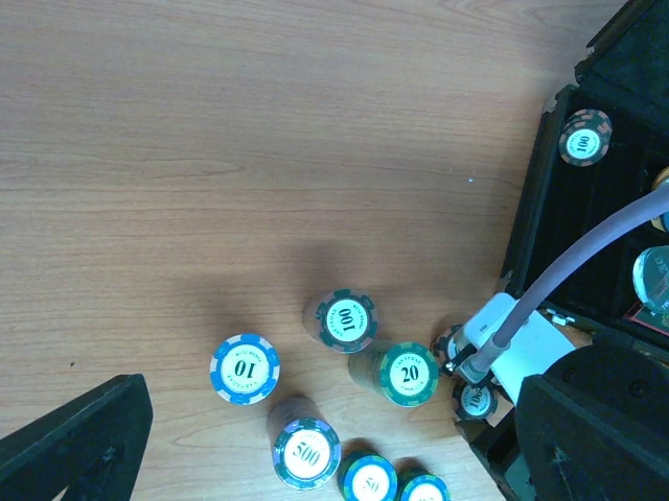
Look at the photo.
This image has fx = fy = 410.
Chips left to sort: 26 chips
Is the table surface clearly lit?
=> The table is brightly lit, with soft shadows near the chip stacks.
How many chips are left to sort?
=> There are 26 chips left to sort.
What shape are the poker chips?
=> Round, flat discs
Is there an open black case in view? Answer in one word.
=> Yes
the depth at point x=563, y=62?
=> 16.1 inches
Which of the stacks at pixel x=306, y=452 and point x=352, y=386 is at the front, depth-wise?
=> The stacks at pixel x=306, y=452
